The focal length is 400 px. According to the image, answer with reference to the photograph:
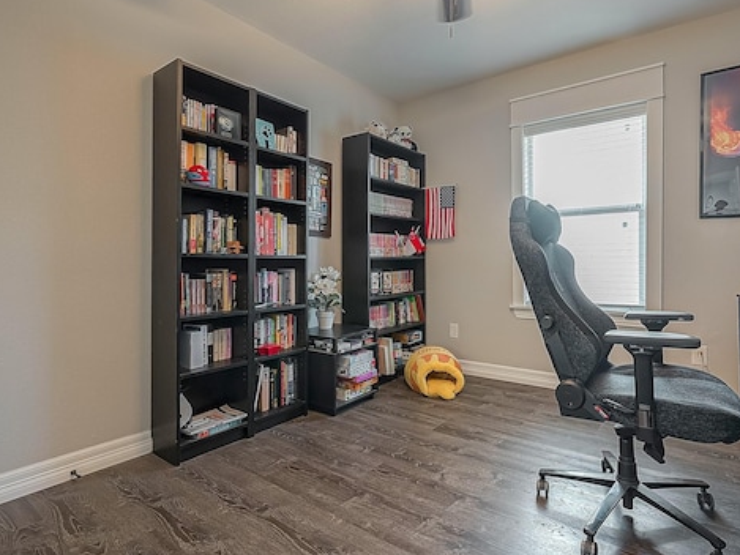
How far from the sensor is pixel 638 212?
2596 millimetres

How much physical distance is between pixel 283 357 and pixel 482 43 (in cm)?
256

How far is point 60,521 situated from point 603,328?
7.52 feet

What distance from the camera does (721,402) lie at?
117 cm

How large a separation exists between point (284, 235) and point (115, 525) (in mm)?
1633

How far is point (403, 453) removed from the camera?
210 centimetres

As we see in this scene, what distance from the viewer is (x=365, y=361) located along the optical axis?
288cm

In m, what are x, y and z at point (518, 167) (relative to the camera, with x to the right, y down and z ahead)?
(1.24, -0.91, 3.12)

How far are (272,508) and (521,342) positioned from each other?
2203mm

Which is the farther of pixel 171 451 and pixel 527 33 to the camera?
pixel 527 33

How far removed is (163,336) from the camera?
7.34ft

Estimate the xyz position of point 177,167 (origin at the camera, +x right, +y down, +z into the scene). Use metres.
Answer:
(-0.94, -0.56, 2.12)

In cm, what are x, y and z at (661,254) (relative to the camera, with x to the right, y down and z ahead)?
(200, -16, 247)

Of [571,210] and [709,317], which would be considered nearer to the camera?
[709,317]

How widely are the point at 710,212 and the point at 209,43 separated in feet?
10.9

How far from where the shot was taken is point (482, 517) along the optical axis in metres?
1.53

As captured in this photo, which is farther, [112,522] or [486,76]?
[486,76]

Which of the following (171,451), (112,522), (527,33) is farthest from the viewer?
(527,33)

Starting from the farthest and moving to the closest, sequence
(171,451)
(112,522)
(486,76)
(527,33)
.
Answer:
1. (486,76)
2. (527,33)
3. (171,451)
4. (112,522)

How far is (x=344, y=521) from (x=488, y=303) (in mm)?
2178

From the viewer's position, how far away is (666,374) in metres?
1.52

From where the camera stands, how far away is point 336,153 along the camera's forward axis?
329cm

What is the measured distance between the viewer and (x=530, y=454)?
1987 mm
